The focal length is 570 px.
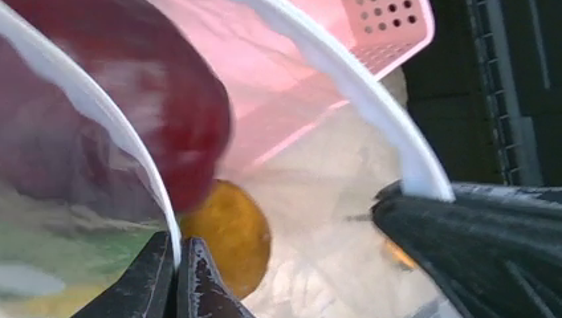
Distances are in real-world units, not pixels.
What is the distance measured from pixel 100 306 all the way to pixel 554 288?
131mm

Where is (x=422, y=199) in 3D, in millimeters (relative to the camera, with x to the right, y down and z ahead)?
(40, 12, 173)

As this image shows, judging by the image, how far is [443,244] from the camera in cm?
17.5

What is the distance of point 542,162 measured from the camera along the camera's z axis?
592 mm

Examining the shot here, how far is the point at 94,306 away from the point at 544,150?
1.870ft

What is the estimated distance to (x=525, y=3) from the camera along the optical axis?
21.35 inches

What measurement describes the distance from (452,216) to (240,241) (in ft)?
0.237

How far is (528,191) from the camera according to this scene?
17.2cm

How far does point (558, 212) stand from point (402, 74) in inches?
20.13

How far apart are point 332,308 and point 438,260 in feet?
1.326

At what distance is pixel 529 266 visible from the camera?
0.167m

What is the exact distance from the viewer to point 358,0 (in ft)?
1.815

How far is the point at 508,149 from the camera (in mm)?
590

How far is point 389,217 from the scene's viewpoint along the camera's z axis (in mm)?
175

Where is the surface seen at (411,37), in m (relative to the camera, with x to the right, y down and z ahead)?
(0.118, -0.112, 0.543)

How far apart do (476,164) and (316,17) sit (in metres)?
0.230

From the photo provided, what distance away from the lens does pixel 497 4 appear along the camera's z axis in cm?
55.4

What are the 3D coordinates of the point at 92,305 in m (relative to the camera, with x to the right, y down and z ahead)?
(-0.031, 0.024, 0.091)
